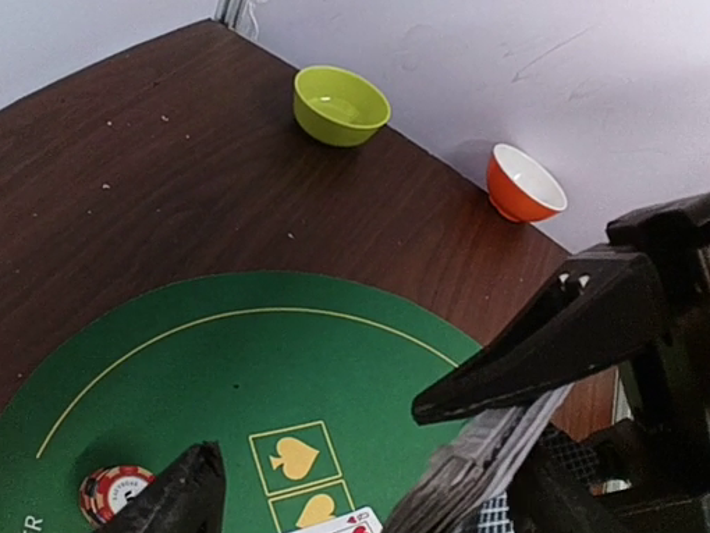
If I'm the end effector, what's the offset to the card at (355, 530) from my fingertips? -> left by 0.006 meters / down by 0.205 meters / forward by 0.095 meters
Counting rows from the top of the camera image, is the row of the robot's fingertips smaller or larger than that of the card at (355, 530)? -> smaller
